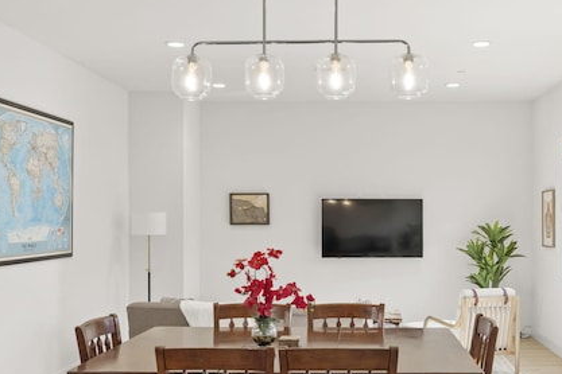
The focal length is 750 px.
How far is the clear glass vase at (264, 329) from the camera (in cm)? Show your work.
Opposite edges: (264, 316), (264, 346)
Actual size ≈ 13.1 cm
Size in the image = 346 − 316 = 30 px
Depth = focal length × actual size ÷ size in the image = 750 × 13.1 ÷ 30 = 327.5 cm
